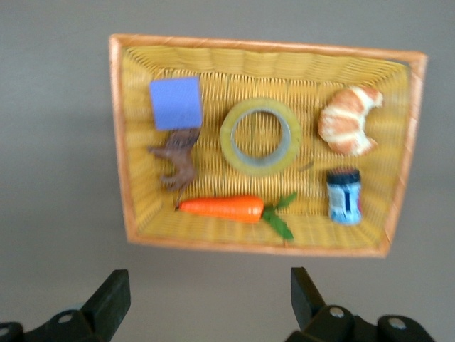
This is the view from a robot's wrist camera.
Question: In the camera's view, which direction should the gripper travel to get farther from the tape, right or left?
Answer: left

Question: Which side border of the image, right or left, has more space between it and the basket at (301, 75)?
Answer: left

